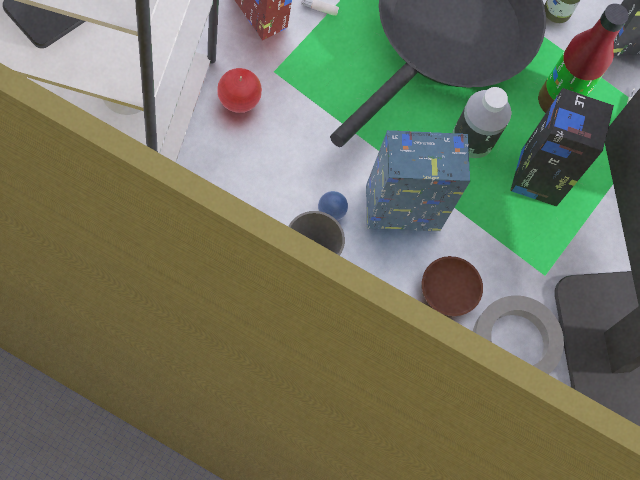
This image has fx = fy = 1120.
### Measure how much further back the plug at pixel (321, 6) is relative to the box at pixel (417, 180). In feet, please.
0.8 feet

### Between pixel (15, 112) and the ball at pixel (333, 204), which is further from where the shot was taken?
The ball at pixel (333, 204)

### camera to pixel (385, 32) distance pls
In feet, please.
5.1 feet

### Pixel (421, 189) and pixel (600, 90): which one is nearer to the camera?
Pixel (421, 189)

### Let me know the depth of pixel (61, 284). In feet, please.
4.5 feet

### Estimate the distance that separates the ball at pixel (333, 204) and pixel (385, 32). In feet, please.
0.9 feet

